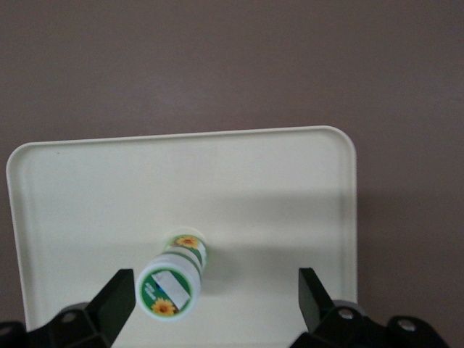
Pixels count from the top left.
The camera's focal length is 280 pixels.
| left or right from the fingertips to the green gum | left |
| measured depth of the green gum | 9 inches |
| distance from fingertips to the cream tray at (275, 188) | 7 inches |
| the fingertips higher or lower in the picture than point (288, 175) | lower |
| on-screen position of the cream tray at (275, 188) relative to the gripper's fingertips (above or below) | above |
